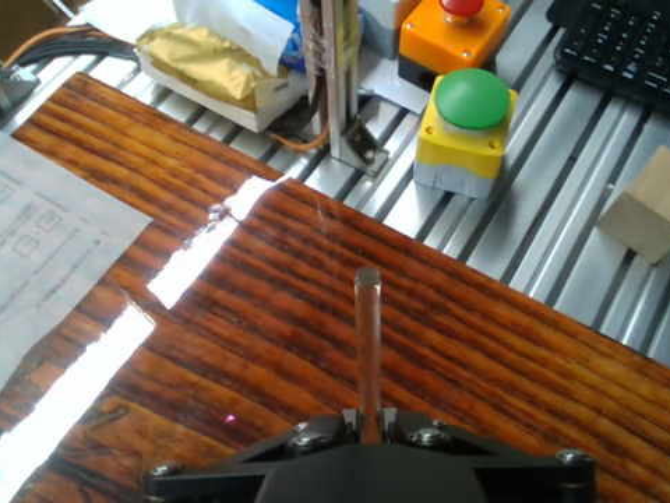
[INFO] closest to lens, the spot at [83, 418] or the spot at [232, 213]: spot at [83, 418]
[INFO] the spot at [131, 50] z distance from camera (m): 0.628
[INFO] the spot at [76, 141] distance from viewpoint (m): 0.580
[INFO] 3D dist the spot at [83, 418] to the spot at [510, 45] (m): 0.512
[INFO] the spot at [131, 264] distance from lens (m): 0.524
[INFO] the spot at [510, 45] distance from lens (m): 0.630
[INFO] depth at the spot at [447, 76] (m): 0.504
[INFO] the spot at [131, 50] to the spot at [447, 76] dist (m): 0.317
